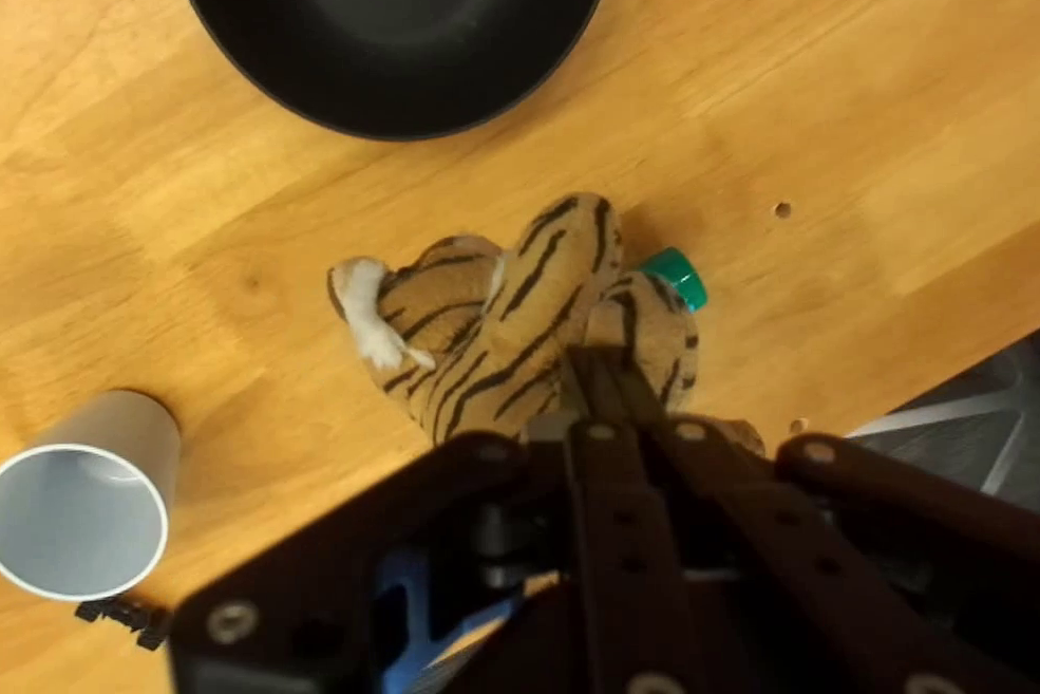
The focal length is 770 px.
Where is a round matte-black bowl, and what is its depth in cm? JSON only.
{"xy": [398, 32], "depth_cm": 35.9}
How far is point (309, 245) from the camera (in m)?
0.392
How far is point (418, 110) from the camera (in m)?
0.334
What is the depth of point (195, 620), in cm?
8.5
